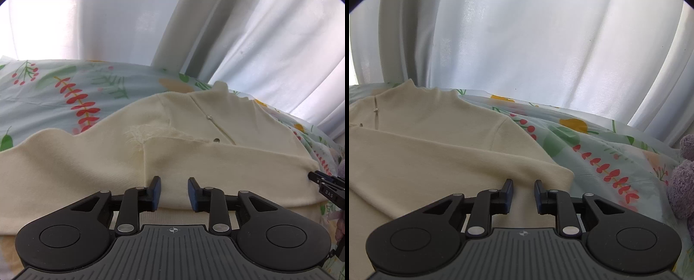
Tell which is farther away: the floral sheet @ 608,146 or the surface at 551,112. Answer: Between the surface at 551,112 and the floral sheet @ 608,146, the one that lies farther from the camera is the surface at 551,112.
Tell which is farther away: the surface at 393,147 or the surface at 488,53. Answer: Between the surface at 488,53 and the surface at 393,147, the one that lies farther from the camera is the surface at 488,53.
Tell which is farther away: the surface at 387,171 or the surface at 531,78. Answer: Between the surface at 531,78 and the surface at 387,171, the one that lies farther from the camera is the surface at 531,78.
